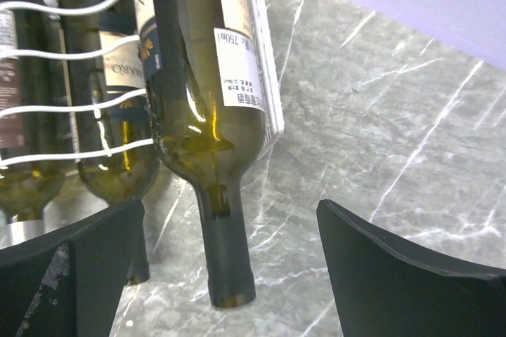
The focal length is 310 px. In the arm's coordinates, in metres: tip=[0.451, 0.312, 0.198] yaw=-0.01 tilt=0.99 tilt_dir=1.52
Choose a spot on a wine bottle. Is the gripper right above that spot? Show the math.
Wine bottle: pixel (20, 186)
Going straight down, the gripper lands at: (226, 205)
Gap right in the image ≈ -0.181 m
Gap up in the image ≈ 0.016 m
Image right, in the arm's axes = (cos(yaw), sin(yaw)) = (cos(-0.01), sin(-0.01)) = (1.000, -0.010)
Image up, in the arm's axes = (-sin(yaw), cos(yaw)) = (0.010, 1.000)
Move = gap right × image right + gap up × image up = -0.181 × (1.000, -0.010) + 0.016 × (0.010, 1.000) = (-0.181, 0.018) m
New position = tip + move = (0.451, 0.312) + (-0.181, 0.018) = (0.270, 0.330) m
Distance to move = √((-0.181)² + 0.018²) = 0.182 m
Lined up (within 0.02 m)? 0.182 ≥ 0.02, so no
